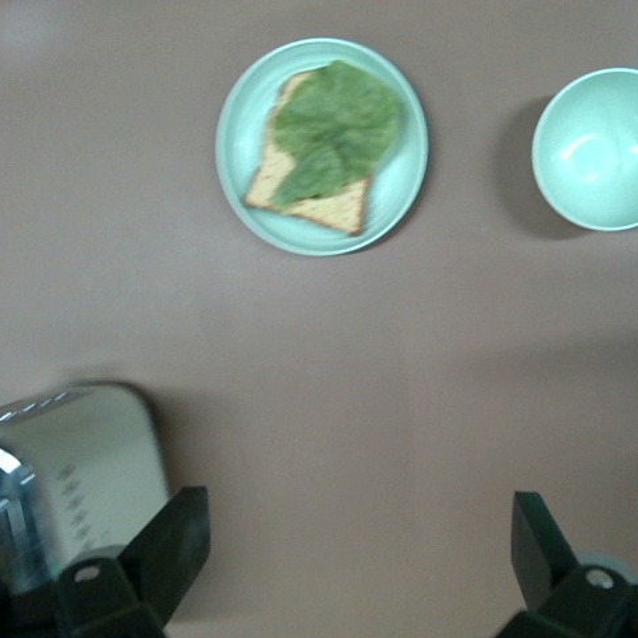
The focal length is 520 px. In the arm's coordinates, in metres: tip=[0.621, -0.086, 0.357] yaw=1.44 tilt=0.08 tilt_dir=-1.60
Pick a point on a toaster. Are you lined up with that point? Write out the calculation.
Toaster: at (57, 465)
Going straight down, the gripper lands at: (412, 351)
Error right in the picture ≈ -0.277 m
Error up in the picture ≈ -0.070 m
Picture right, in the arm's axes = (cos(yaw), sin(yaw)) = (cos(1.44), sin(1.44)) = (0.130, 0.991)
Picture up, in the arm's axes = (-sin(yaw), cos(yaw)) = (-0.991, 0.130)
Move = error right × picture right + error up × picture up = -0.277 × (0.130, 0.991) + (-0.070) × (-0.991, 0.130) = (0.033, -0.284) m
Goal = tip + move = (0.621, -0.086) + (0.033, -0.284) = (0.654, -0.370) m
Distance to move = √(0.033² + (-0.284)²) = 0.286 m
Lined up (within 0.02 m)? 0.286 ≥ 0.02, so no
